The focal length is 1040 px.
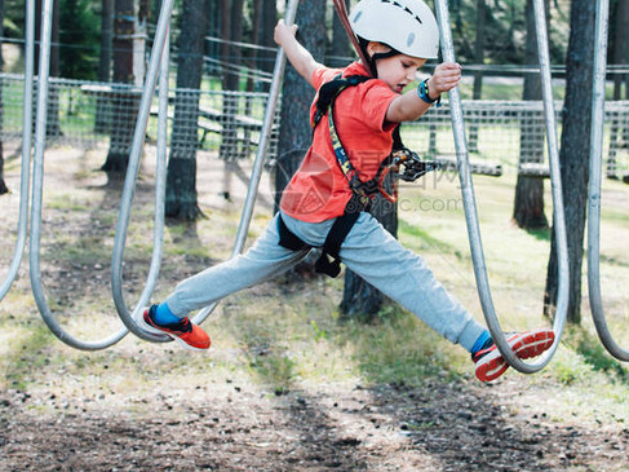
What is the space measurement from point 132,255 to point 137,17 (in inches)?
173

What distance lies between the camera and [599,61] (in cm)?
266

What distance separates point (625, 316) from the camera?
25.5 feet

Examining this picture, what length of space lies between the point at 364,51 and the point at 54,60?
16.1 meters

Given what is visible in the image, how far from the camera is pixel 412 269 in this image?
3.14 metres

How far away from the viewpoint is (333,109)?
3105 mm

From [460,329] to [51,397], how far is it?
144 inches

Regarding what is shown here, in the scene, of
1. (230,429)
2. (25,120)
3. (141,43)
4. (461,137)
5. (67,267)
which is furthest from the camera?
(141,43)

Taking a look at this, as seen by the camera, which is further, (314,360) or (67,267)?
(67,267)

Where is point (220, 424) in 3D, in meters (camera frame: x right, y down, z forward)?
(-0.52, 1.04, 5.81)

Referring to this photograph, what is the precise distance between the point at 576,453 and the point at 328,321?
2608mm

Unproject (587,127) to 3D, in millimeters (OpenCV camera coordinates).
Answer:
(1905, -757, 7130)

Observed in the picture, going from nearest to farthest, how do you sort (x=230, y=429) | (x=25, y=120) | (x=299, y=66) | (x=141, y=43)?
(x=299, y=66) < (x=25, y=120) < (x=230, y=429) < (x=141, y=43)

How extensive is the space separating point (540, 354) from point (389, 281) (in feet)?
1.71

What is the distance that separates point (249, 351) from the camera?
274 inches

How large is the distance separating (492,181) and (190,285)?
43.1 ft

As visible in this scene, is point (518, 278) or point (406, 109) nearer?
point (406, 109)

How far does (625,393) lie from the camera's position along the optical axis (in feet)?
19.9

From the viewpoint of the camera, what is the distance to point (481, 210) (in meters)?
13.3

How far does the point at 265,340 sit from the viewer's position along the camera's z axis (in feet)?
23.5

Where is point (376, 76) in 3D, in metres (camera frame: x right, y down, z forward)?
(0.19, -0.49, 3.15)

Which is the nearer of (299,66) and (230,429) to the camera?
(299,66)

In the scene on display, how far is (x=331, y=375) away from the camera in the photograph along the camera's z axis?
652 cm
